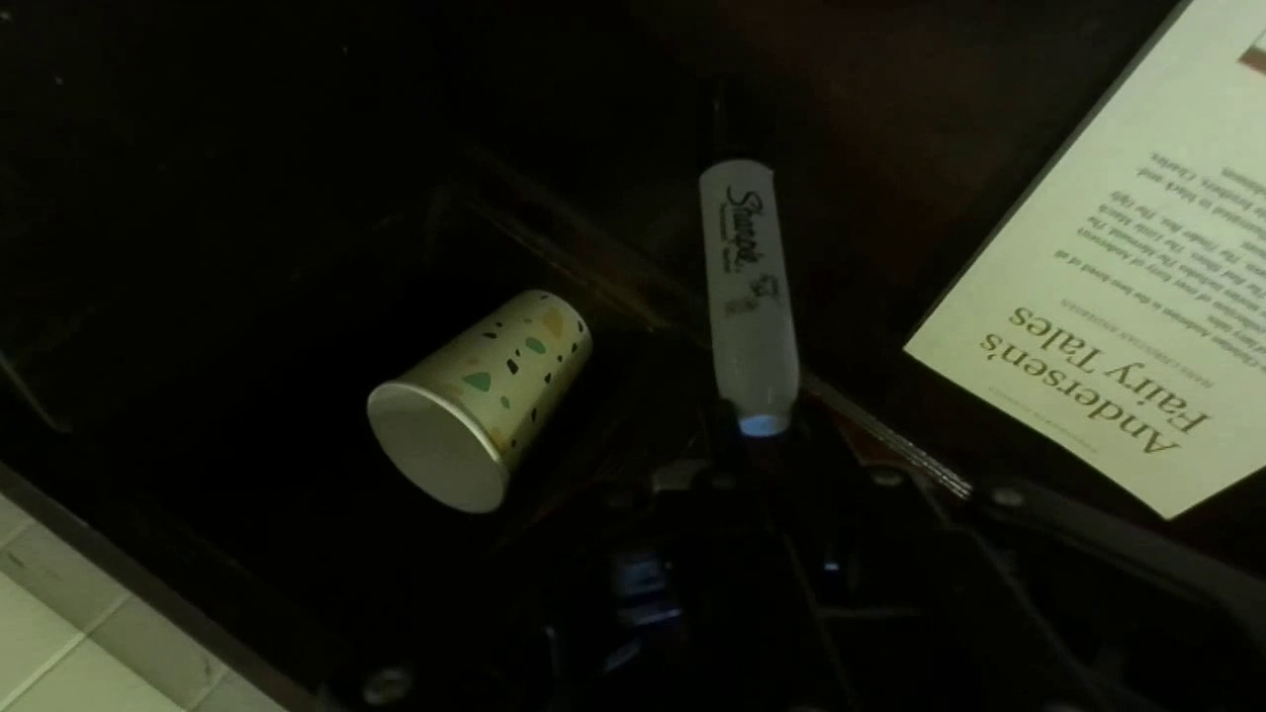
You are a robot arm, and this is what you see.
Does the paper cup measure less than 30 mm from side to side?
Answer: No
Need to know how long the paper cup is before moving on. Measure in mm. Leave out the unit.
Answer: 126
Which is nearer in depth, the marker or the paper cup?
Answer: marker
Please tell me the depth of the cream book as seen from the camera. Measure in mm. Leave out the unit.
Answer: 269
